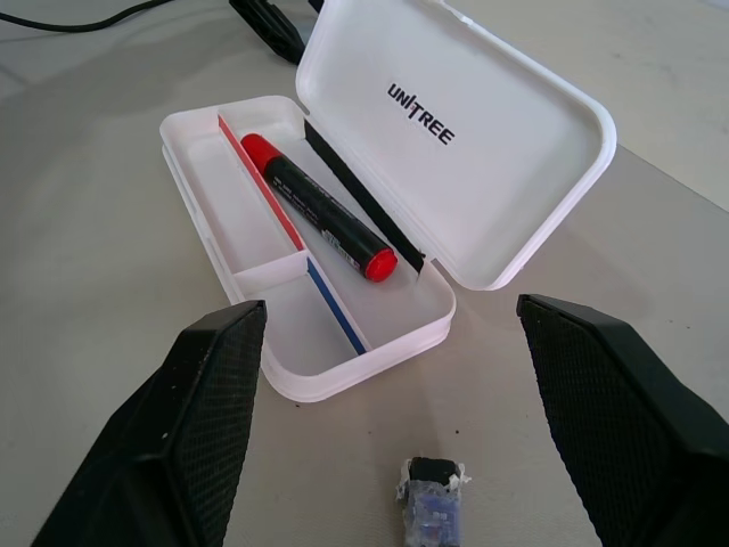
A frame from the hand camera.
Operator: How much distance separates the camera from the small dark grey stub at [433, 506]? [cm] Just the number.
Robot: 14.5
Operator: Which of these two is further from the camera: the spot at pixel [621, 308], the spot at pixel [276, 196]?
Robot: spot at pixel [276, 196]
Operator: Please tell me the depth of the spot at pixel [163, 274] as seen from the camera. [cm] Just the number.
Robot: 21.7
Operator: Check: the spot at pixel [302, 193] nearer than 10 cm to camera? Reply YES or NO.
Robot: NO
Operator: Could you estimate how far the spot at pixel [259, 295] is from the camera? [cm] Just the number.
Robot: 21.1
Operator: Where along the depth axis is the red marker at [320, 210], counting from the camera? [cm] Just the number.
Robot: 23.4
